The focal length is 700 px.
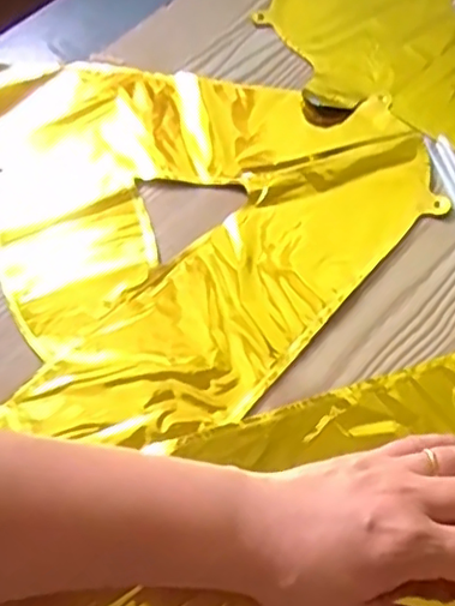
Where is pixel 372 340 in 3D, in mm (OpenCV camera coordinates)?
(85, 22, 403)

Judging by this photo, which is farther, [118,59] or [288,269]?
[118,59]

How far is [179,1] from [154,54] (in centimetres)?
6.9

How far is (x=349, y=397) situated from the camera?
1.253 ft

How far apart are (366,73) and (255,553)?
0.386 metres

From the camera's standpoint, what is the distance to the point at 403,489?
0.303 m

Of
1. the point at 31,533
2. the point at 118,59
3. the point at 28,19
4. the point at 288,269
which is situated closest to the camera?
the point at 31,533

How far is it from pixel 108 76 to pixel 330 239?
230 mm

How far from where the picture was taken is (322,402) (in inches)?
15.01

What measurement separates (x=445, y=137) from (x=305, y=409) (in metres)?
0.236

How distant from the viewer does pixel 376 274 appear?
16.88 inches

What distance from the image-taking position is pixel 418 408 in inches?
14.80

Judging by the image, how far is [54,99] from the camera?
56.0cm

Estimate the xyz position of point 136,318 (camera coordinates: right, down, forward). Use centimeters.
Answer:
(-5.3, 1.0, 42.4)

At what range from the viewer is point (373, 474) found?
314 millimetres

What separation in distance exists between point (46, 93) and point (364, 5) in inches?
10.63

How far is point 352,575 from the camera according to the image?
0.285 metres

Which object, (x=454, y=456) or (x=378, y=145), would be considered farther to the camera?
(x=378, y=145)

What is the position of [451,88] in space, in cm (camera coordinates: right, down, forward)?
(16.9, -16.1, 52.5)

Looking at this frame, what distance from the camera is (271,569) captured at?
0.289 meters

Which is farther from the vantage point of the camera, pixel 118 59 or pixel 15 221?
pixel 118 59

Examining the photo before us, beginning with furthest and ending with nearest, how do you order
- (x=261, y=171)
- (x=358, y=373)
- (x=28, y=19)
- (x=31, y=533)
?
(x=28, y=19), (x=261, y=171), (x=358, y=373), (x=31, y=533)
